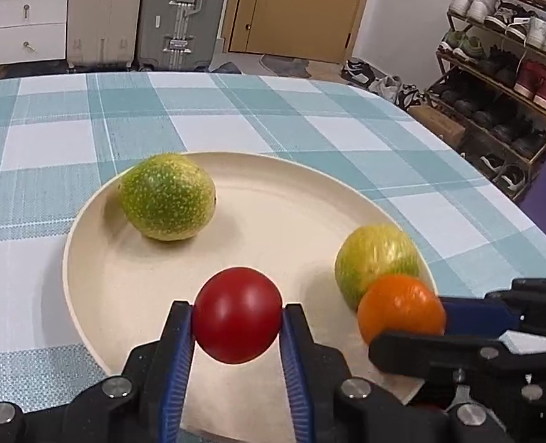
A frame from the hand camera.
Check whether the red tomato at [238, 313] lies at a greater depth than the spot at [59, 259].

No

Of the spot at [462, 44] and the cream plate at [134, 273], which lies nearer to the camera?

cream plate at [134, 273]

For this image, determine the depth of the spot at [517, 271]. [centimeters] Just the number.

35.6

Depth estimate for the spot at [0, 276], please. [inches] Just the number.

8.0

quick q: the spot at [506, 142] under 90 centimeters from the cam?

No

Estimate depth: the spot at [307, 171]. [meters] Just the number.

0.331

